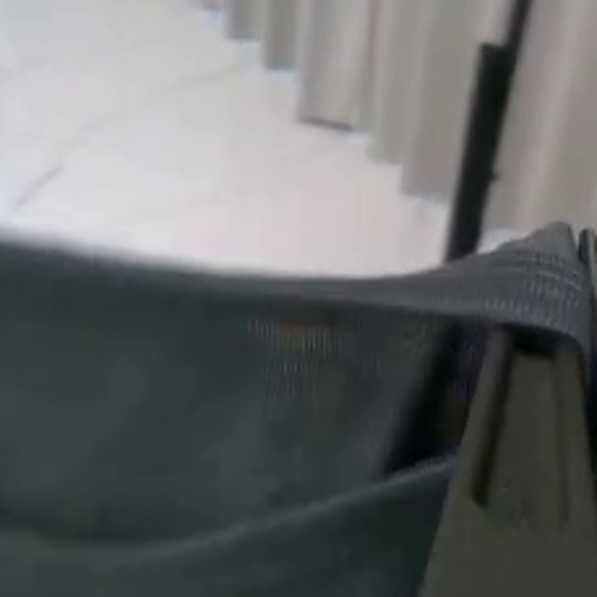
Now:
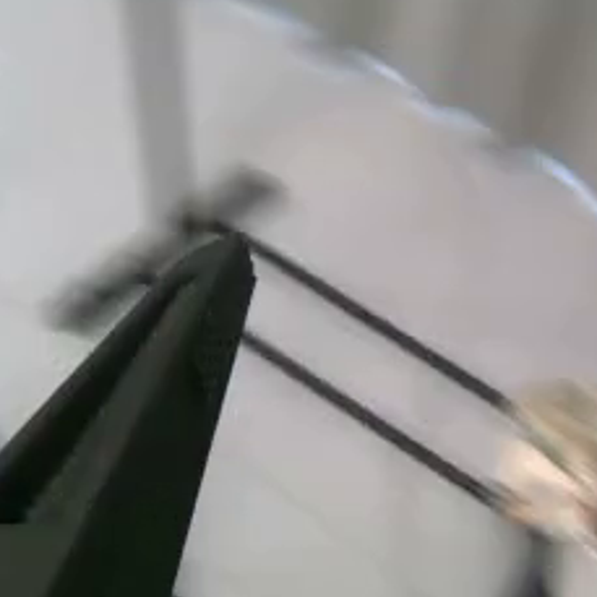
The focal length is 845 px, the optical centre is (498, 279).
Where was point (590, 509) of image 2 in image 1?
out of view
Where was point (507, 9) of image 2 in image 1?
out of view
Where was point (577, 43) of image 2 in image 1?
out of view
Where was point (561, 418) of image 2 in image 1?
out of view
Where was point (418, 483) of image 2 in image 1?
out of view
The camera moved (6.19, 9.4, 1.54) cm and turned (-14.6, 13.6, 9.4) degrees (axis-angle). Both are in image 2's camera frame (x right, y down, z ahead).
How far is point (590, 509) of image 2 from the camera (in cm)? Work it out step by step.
In image 1: out of view, so can't triangulate
Estimated depth ≈ 64.1 cm
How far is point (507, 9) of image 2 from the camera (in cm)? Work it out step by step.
In image 1: out of view, so can't triangulate
Estimated depth ≈ 144.6 cm
